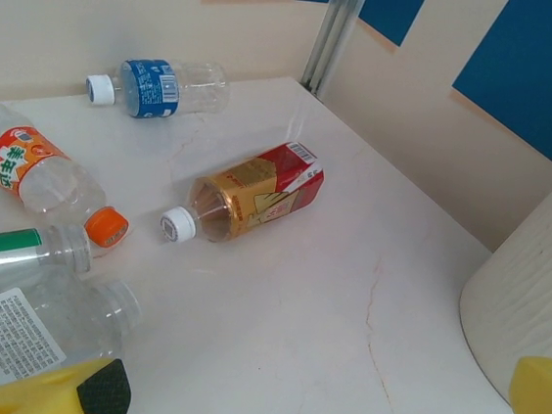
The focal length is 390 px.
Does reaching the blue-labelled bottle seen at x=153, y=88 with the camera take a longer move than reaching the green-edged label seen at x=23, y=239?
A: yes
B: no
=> A
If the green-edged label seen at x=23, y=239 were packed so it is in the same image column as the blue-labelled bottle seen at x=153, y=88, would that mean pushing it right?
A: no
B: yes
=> B
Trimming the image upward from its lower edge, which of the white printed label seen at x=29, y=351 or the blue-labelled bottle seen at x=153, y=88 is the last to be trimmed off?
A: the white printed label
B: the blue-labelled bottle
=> B
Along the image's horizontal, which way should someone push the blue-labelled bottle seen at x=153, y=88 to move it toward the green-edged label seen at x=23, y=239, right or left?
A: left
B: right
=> A
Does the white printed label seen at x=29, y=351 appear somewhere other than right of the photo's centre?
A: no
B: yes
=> B
